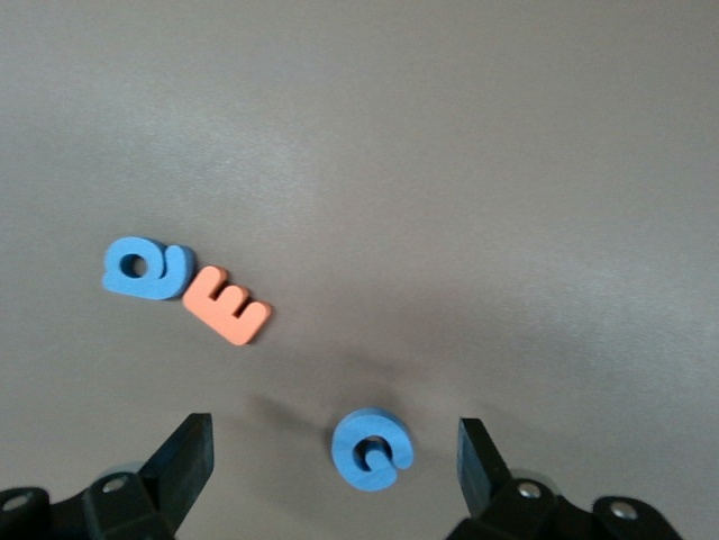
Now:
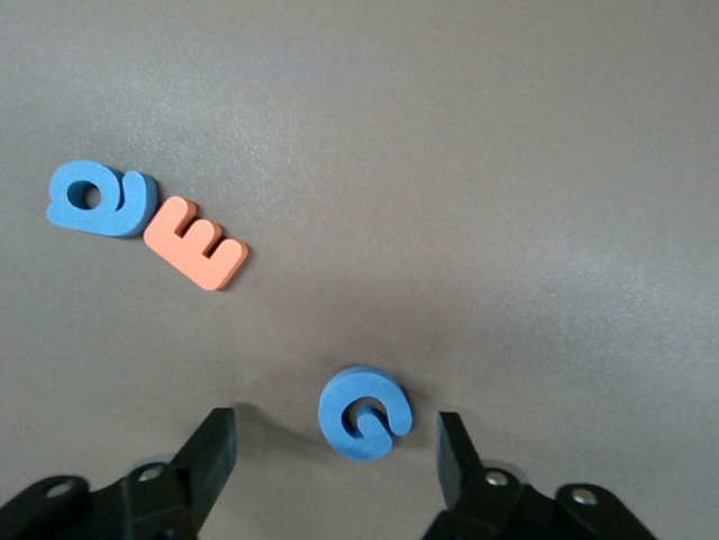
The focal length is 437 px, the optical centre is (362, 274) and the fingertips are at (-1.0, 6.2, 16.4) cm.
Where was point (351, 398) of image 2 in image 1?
[360, 437]
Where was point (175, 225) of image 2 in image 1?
[209, 290]
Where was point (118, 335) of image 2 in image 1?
[159, 383]
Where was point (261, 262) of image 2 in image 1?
[282, 319]
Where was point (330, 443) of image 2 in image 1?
[343, 476]
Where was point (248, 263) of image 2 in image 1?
[271, 321]
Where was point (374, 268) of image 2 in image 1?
[384, 310]
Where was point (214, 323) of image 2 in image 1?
[241, 372]
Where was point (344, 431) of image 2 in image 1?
[354, 465]
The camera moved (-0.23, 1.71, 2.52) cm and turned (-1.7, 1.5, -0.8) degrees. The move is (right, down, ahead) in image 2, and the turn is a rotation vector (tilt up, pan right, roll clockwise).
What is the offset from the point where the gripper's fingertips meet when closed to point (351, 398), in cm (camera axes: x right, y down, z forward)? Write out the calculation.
Same point in image 1: (360, 437)
Lens distortion: small
Without the rotation = (360, 437) rotated by (1.7, -1.5, 0.8) degrees = (346, 422)
Disparity in y = 422 - 398 = 24 px
Pixels from centre = 422 - 274 = 148 px
Depth = (focal length · move down - pixels from centre · move ahead) / disparity = (437 · 1.71 - 148 · 2.52) / 24 = (747.27 - 372.96) / 24 = 374.31 / 24 = 15.6 cm
Right of the camera = (x - centre x) · depth / focal length = (351 - 362) · 15.6 / 437 = -0.4 cm
Down from the camera = (y - centre y) · depth / focal length = (398 - 274) · 15.6 / 437 = 4.4 cm
Offset = (right, down, depth) - fingertips = (-0.4, 4.4, 15.6) - (-1.0, 6.2, 16.4) = (0.6, -1.8, -0.8) cm
Between the fingers? no
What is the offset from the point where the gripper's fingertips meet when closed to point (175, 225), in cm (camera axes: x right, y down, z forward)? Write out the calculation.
Same point in image 1: (209, 290)
Lens distortion: small
Without the rotation = (209, 290) rotated by (1.7, -1.5, 0.8) degrees = (196, 275)
Disparity in y = 275 - 225 = 50 px
Pixels from centre = 275 - 274 = 1 px
Depth = (focal length · move down - pixels from centre · move ahead) / disparity = (437 · 1.71 - 1 · 2.52) / 50 = (747.27 - 2.52) / 50 = 744.75 / 50 = 14.9 cm
Right of the camera = (x - centre x) · depth / focal length = (175 - 362) · 14.9 / 437 = -6.4 cm
Down from the camera = (y - centre y) · depth / focal length = (225 - 274) · 14.9 / 437 = -1.7 cm
Offset = (right, down, depth) - fingertips = (-6.4, -1.7, 14.9) - (-1.0, 6.2, 16.4) = (-5.4, -7.9, -1.5) cm
Between the fingers? no
